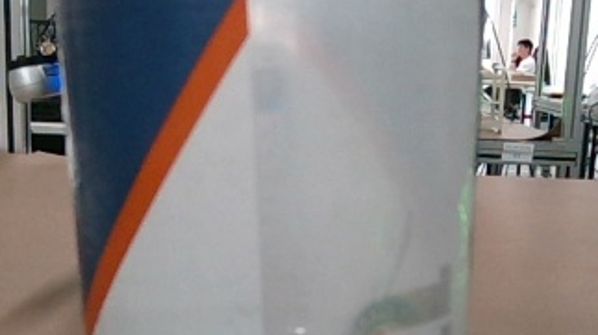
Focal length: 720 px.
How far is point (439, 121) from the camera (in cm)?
9.9
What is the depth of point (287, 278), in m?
0.095
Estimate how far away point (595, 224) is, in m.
0.880
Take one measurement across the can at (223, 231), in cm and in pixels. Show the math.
Physical size ≈ 5.7 cm
Edges: (78, 231), (467, 231)
Apparent size = 467 - 78 = 389 px
